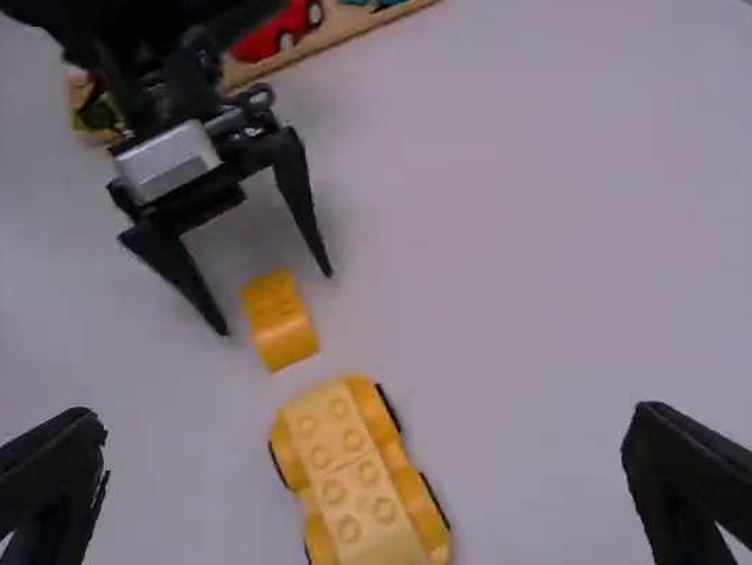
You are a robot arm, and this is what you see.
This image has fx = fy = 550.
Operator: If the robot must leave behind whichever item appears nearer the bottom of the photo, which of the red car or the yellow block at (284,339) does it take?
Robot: The red car.
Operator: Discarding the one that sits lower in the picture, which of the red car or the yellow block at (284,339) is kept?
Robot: The red car.
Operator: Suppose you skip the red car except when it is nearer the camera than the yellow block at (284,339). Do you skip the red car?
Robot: Yes.
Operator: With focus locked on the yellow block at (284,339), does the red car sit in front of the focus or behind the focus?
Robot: Behind the focus.
